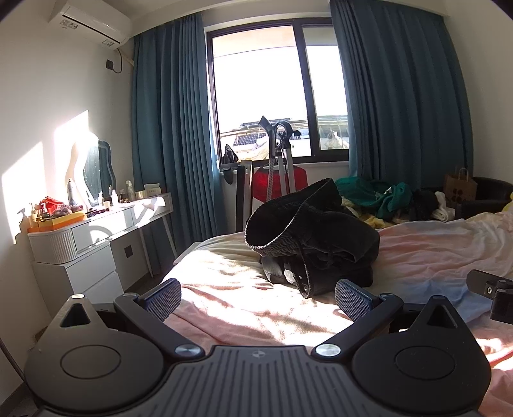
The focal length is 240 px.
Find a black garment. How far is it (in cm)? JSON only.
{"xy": [312, 241], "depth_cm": 44.3}
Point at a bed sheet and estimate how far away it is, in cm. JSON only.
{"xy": [228, 304], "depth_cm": 45.9}
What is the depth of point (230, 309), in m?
0.439
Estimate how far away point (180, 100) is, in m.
1.745
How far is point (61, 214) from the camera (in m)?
0.878
